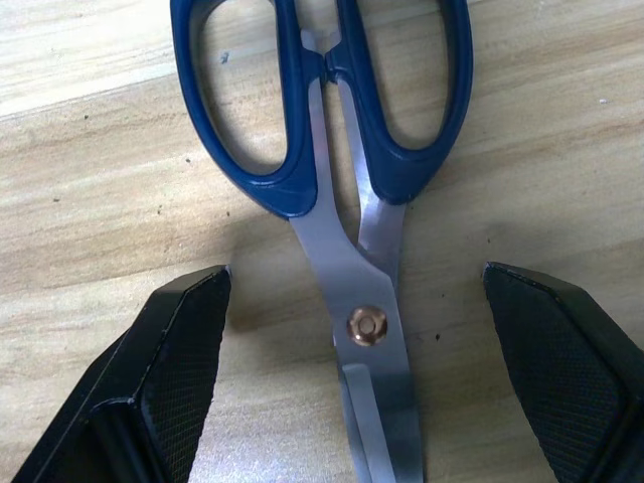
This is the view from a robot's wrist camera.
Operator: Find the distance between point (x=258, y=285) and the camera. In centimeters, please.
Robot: It's roughly 10.9 centimeters from the lens.
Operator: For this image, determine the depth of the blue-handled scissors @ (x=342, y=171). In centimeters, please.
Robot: The depth is 11.1 centimeters.
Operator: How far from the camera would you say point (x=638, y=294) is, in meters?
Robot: I'd estimate 0.103 meters.
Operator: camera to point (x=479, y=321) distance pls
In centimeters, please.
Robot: Its depth is about 10.3 centimeters.
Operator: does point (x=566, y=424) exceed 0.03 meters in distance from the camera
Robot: Yes
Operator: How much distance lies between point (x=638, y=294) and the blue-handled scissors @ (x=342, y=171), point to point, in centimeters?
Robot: Straight line: 8.5 centimeters.
